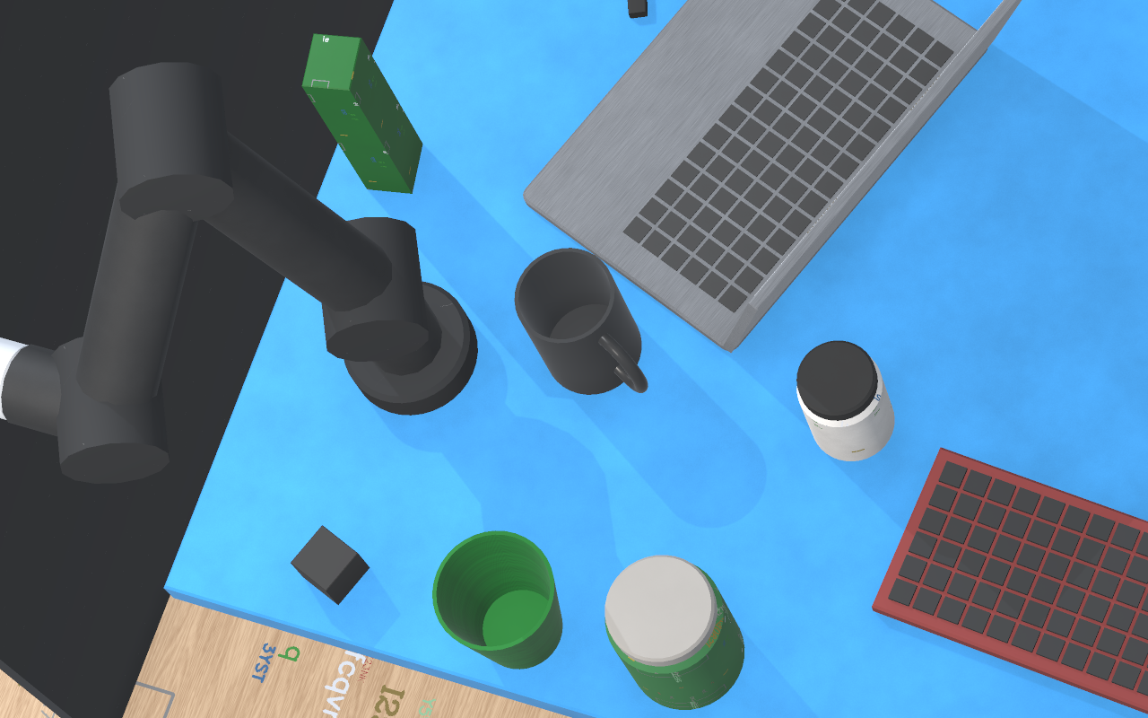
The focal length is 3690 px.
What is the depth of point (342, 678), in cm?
358.3
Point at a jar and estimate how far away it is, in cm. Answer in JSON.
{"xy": [674, 632], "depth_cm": 256.0}
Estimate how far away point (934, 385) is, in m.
2.716
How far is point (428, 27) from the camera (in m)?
2.905
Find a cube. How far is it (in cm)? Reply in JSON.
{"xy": [330, 564], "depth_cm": 272.1}
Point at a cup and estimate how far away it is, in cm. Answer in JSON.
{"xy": [500, 599], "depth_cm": 272.0}
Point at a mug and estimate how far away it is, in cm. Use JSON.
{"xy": [579, 322], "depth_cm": 278.6}
